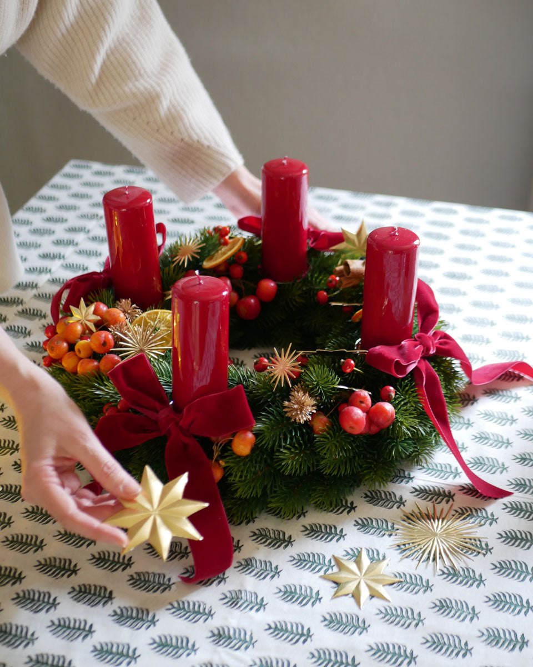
Q: Measure the red pillar candle at (199, 338) for me, longest side.
A: around 116 mm
Q: Guess how far the red pillar candle at (199, 338) is from the lens.
A: 942 mm.
Q: How wide is the red velvet bow at (180, 448), so I know how far to open the claw?
A: About 137 mm.
Q: Can the hand, opened 30 mm, get around the red pillar candle at (199, 338)?
A: no
Q: Does the width of the gold sunburst star at (157, 513) exceed 200 mm?
A: no
Q: Do you think the dried orange slice at (224, 253) or the red velvet bow at (180, 448) is closer to the camera?
A: That would be the red velvet bow.
